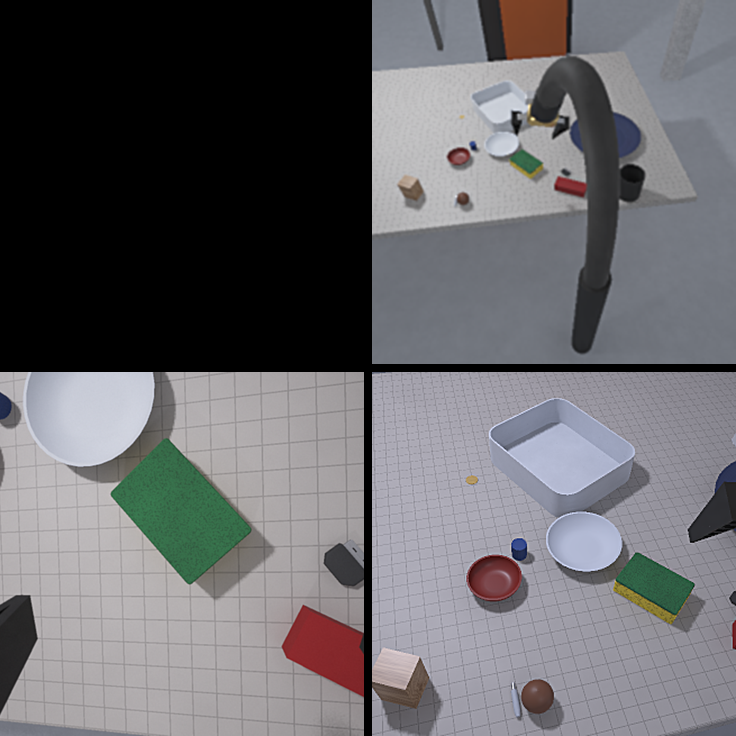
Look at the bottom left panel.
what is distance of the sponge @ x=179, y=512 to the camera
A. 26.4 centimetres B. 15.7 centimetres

A

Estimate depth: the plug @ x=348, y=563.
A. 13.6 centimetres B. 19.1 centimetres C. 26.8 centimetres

C

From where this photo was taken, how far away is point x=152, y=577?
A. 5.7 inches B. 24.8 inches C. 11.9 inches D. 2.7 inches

C

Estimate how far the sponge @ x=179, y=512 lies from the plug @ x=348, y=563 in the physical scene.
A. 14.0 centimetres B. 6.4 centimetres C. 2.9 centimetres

A

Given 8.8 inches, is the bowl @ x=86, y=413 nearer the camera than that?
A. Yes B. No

B

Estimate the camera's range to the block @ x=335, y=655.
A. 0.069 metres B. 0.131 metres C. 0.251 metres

C

